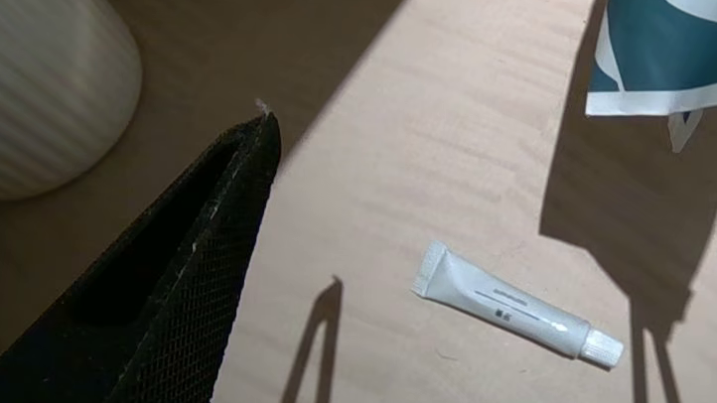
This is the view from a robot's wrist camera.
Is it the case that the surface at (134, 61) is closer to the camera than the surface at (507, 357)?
No
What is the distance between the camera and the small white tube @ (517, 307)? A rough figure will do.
21 cm
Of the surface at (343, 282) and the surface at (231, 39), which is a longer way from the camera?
The surface at (231, 39)
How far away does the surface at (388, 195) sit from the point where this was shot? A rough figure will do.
24 cm
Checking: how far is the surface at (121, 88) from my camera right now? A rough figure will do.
25 cm
